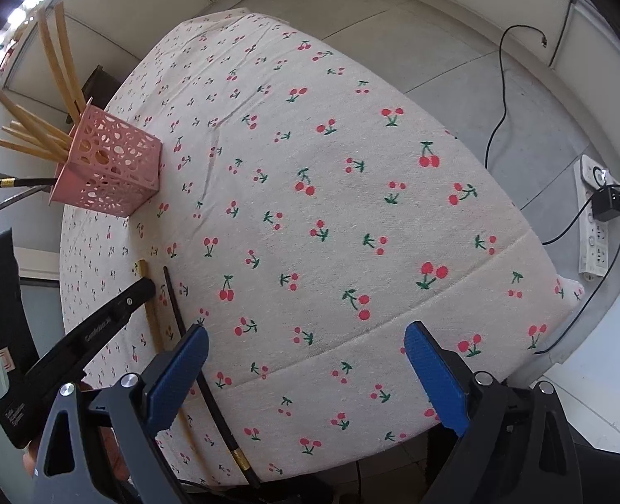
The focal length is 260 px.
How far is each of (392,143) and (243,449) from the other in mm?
234

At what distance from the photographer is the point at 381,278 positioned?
0.427 feet

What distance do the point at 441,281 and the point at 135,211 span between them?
0.281 metres

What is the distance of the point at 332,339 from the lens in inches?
5.33

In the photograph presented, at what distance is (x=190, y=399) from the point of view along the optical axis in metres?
0.169

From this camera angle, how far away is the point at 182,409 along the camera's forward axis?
0.563ft

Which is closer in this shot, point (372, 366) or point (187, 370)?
point (187, 370)

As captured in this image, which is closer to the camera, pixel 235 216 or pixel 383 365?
pixel 383 365

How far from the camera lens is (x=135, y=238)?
0.218 m

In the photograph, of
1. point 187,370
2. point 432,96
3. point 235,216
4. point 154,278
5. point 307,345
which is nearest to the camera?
point 187,370

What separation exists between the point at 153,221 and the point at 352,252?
0.186 m

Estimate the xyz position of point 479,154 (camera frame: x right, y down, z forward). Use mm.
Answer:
(288, -167, 340)

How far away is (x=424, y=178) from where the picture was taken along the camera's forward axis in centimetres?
12.7

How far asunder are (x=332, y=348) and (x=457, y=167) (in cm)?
12.4

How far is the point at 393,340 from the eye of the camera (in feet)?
0.405

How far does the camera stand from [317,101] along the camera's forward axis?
0.519 feet

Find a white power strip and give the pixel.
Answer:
[595,232]

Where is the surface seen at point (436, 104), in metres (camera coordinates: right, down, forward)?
(0.237, -0.277, 0.375)
